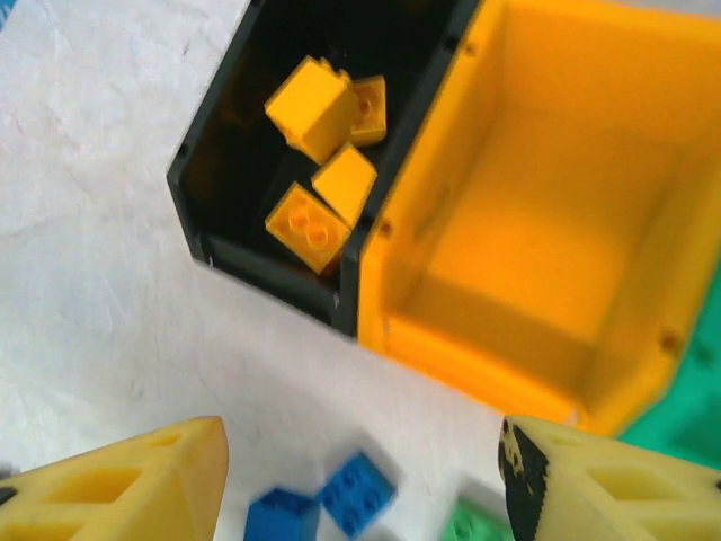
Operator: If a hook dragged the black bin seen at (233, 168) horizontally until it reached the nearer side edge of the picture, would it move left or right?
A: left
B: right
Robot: A
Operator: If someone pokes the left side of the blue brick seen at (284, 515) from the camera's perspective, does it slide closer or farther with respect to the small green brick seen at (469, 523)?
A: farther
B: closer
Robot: B
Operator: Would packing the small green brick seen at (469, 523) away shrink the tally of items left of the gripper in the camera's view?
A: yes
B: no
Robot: B
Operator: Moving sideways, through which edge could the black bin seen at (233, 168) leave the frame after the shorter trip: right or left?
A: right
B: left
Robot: B
